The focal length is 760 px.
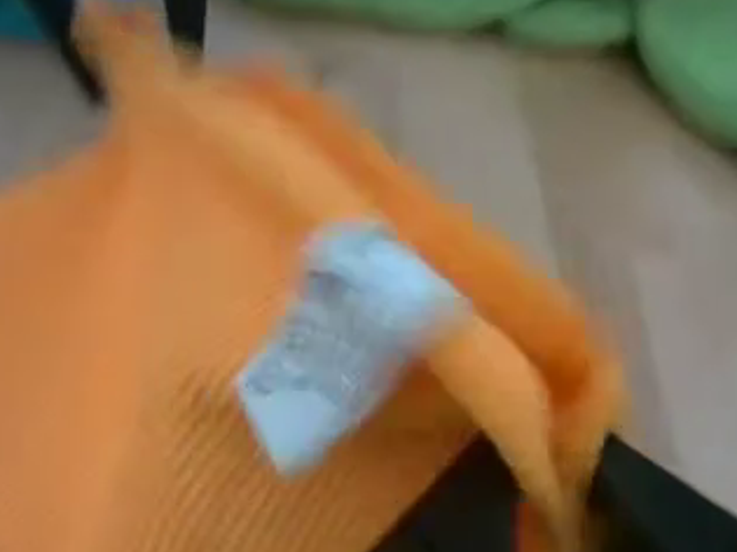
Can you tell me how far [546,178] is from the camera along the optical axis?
0.254m

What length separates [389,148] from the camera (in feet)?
0.808

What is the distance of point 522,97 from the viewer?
28.1 centimetres

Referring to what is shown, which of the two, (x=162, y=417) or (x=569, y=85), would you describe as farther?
(x=569, y=85)

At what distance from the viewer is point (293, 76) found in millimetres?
258

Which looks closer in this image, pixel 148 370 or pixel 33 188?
pixel 148 370

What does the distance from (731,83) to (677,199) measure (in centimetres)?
6.0

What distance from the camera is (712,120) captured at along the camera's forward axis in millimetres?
286

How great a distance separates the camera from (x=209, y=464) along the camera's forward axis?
137mm

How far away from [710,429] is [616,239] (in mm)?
71

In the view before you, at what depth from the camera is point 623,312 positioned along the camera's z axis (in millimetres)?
224

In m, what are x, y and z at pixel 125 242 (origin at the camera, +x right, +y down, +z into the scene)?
(-0.051, -0.007, 0.171)

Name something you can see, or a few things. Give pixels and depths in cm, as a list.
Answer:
- white label (338, 342): 11.6 cm

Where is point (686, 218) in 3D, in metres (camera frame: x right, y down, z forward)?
(0.114, -0.021, 0.259)

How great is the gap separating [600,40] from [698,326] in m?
0.135

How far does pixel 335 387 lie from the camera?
0.116 m

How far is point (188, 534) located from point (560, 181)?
17.4cm

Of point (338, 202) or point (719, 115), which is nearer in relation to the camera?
point (338, 202)
